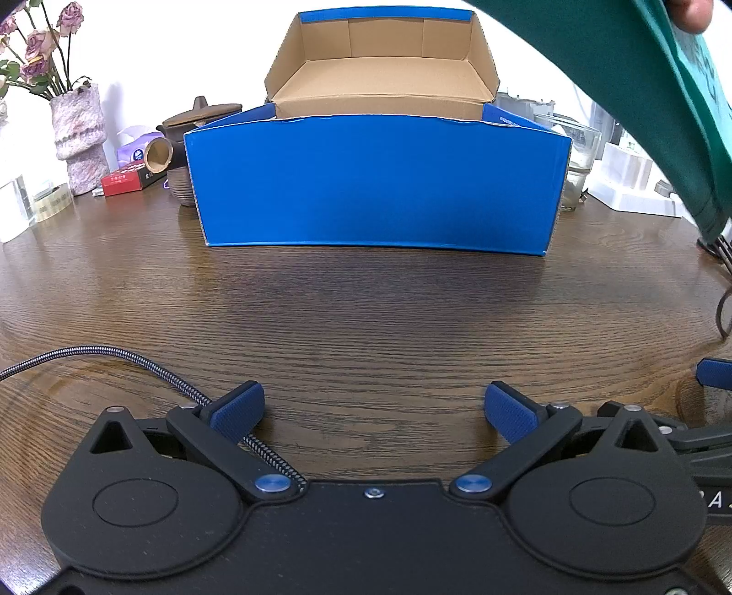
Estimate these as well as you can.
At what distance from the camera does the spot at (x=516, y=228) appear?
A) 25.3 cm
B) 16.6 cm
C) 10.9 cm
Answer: A
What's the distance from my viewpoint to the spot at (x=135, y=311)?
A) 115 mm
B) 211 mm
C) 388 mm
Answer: B
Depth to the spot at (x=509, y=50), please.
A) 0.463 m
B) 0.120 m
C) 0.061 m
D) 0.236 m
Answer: A
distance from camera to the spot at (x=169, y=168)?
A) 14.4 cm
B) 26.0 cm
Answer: B
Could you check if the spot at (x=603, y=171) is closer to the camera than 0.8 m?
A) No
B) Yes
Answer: B
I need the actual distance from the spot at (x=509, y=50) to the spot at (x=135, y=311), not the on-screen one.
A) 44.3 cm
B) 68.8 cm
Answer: B
